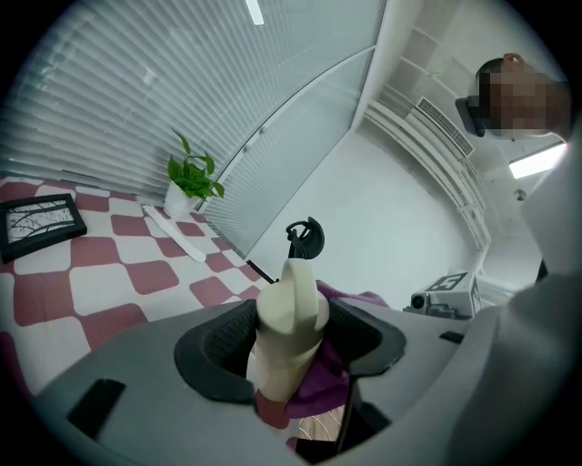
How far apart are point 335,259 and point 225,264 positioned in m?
1.47

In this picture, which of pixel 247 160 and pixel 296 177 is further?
pixel 296 177

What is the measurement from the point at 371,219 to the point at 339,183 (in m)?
0.62

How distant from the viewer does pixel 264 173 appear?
0.81 m

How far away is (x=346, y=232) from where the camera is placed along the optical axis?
5.293 ft

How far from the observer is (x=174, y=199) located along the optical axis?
1.004 feet

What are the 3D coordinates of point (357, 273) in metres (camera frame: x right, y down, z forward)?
(0.827, 0.526, 1.597)

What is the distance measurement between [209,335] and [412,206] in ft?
7.96

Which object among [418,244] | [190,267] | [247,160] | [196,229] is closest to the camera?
[190,267]

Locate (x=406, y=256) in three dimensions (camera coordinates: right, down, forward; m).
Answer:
(1.596, 0.343, 1.591)

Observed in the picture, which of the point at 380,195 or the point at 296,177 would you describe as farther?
the point at 380,195

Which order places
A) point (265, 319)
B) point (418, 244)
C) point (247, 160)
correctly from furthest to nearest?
point (418, 244)
point (247, 160)
point (265, 319)

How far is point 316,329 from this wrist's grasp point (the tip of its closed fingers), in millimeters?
36

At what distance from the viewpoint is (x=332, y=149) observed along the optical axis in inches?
64.24

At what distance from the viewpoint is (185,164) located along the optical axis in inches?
11.98

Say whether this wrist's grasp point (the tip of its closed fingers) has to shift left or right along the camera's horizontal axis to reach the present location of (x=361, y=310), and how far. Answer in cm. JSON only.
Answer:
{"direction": "right", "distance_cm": 3.0}

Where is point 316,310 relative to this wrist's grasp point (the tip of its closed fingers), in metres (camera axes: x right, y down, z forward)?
(0.006, -0.008, -0.038)

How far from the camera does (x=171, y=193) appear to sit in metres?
0.30

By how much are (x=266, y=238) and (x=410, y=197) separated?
2122 millimetres

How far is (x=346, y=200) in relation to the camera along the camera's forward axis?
1623 mm

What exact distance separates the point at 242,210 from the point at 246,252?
2.665 feet

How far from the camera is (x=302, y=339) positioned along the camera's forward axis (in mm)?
72

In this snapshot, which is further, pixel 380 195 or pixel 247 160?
pixel 380 195

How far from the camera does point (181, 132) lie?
0.933ft

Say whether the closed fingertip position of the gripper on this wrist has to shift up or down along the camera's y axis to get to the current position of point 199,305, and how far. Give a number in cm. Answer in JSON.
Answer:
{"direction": "down", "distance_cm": 7.5}

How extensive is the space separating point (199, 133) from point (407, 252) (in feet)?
7.80

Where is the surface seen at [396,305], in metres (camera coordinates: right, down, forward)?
(1.504, 1.067, 1.572)
